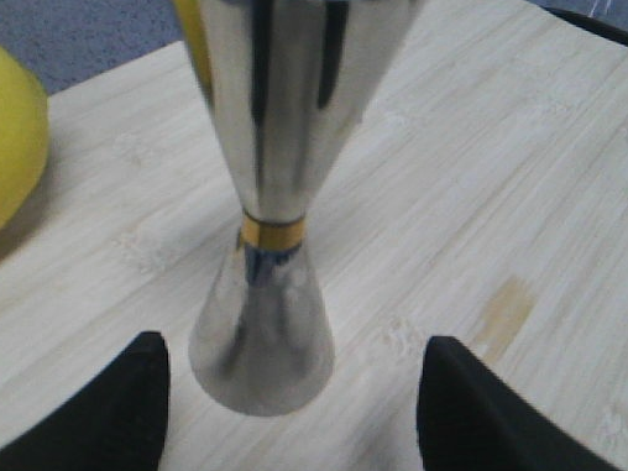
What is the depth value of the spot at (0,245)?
~18.9 centimetres
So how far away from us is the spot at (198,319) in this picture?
~17.3 centimetres
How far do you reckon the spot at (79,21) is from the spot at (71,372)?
~22.3 centimetres
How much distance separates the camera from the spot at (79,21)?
~31.8 centimetres
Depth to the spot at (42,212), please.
~20.1 centimetres
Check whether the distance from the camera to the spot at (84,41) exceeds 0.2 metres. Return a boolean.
True
